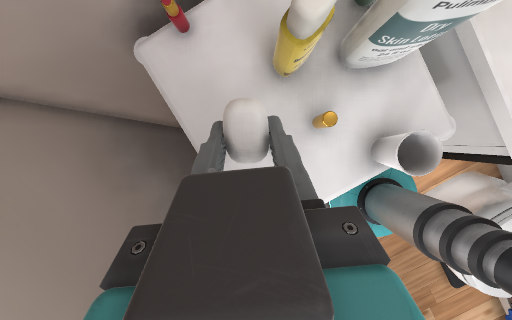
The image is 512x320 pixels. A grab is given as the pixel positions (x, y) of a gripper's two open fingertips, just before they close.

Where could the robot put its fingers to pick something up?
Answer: [[317, 107], [324, 136]]

